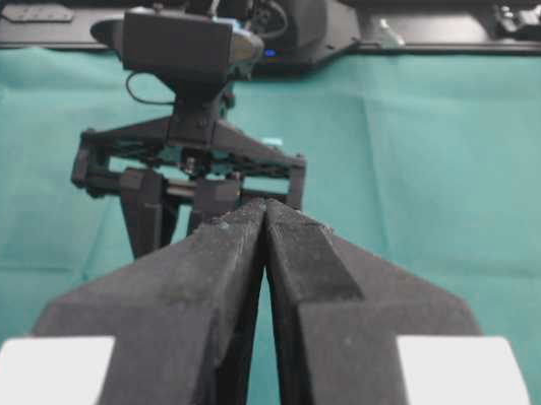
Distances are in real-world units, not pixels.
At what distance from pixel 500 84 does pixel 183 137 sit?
44.8cm

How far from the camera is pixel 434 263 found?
19.27 inches

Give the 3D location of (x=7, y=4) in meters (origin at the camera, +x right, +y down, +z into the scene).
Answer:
(-0.339, -0.256, 0.819)

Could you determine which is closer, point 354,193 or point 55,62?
point 354,193

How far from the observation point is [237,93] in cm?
67.2

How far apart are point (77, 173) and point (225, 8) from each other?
26.4 cm

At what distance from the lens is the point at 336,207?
53.5 cm

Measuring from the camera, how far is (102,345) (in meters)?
0.05

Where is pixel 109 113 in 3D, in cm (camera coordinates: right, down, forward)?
(-15.9, -8.8, 63.5)

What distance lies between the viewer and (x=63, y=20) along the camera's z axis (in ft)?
2.57

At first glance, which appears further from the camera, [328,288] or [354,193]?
[354,193]

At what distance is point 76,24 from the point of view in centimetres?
77.6

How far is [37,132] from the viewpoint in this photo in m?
0.61

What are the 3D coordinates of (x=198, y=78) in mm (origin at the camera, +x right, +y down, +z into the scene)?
(-38, -66, 341)

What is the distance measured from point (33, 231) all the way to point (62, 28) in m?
0.35

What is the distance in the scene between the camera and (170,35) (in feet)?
1.09

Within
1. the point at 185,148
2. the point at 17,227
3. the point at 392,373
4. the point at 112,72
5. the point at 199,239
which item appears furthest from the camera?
the point at 112,72

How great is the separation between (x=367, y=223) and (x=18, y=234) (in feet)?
0.91

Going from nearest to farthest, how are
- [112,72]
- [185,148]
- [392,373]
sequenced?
[392,373] → [185,148] → [112,72]

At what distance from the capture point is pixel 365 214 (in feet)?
1.74

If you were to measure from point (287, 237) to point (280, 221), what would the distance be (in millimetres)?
11
